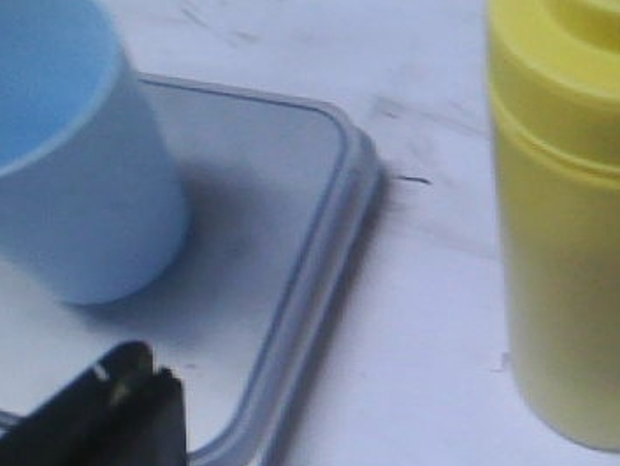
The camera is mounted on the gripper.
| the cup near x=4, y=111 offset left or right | Left: 0.128 m. |
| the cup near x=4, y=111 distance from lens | 0.264 m. |
